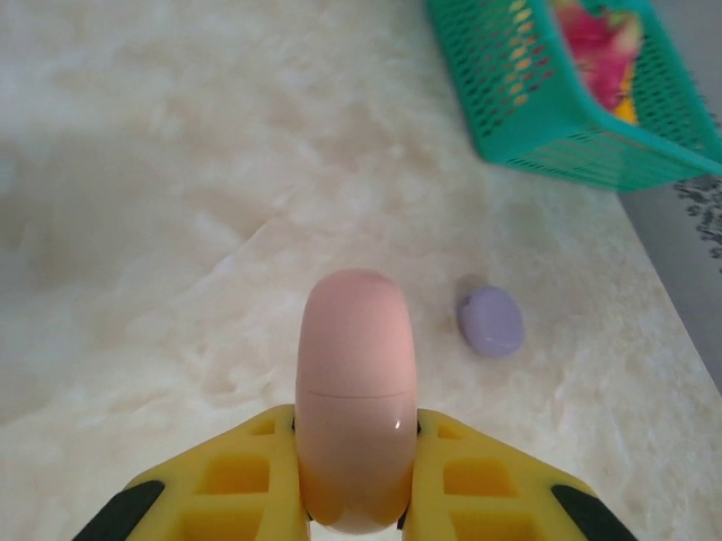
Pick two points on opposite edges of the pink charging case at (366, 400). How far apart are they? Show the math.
True span ≈ 2.1 cm
Edges: (296, 400), (415, 400)
Span in pixels = 415 - 296 = 119 px
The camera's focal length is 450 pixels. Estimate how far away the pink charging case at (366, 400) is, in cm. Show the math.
Depth = focal length * true span / span in pixels = 450 * 2.1 / 119 = 7.9 cm
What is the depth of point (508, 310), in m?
0.297
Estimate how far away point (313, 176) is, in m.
0.269
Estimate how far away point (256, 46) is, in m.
0.281
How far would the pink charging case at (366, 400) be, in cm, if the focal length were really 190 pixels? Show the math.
Depth = focal length * true span / span in pixels = 190 * 2.1 / 119 = 3.4 cm
